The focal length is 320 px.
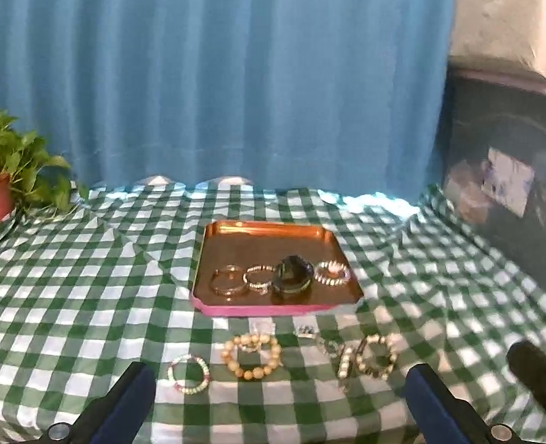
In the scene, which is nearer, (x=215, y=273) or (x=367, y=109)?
(x=215, y=273)

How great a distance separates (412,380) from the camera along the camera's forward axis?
0.308 feet

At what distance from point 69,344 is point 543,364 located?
1.474ft

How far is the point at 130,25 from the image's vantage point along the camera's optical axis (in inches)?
22.82

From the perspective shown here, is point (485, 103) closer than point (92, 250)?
No

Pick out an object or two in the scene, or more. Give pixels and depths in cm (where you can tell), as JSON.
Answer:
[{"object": "copper tray", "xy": [268, 243], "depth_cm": 58.8}, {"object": "amber bead bracelet", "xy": [253, 356]}, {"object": "green checked cloth", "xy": [47, 296], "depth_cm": 39.1}, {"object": "pearly bracelet", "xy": [333, 273]}, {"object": "multicoloured bead bracelet", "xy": [189, 374]}, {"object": "dark green bangle", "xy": [291, 276]}]

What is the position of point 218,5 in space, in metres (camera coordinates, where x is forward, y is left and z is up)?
(0.603, 0.125, 0.511)

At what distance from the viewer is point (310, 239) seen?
2.001 ft

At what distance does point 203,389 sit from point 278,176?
56.2 centimetres

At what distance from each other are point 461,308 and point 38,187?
3.071 ft

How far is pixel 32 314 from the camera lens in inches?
13.86

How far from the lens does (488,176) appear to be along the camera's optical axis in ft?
2.009

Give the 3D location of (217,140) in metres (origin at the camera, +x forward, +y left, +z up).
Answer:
(0.772, 0.139, 0.207)

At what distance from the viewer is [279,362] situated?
334 mm

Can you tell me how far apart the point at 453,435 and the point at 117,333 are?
0.390 meters

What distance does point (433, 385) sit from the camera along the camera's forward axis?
8.3 centimetres

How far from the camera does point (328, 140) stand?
2.380ft

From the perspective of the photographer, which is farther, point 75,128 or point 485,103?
point 75,128
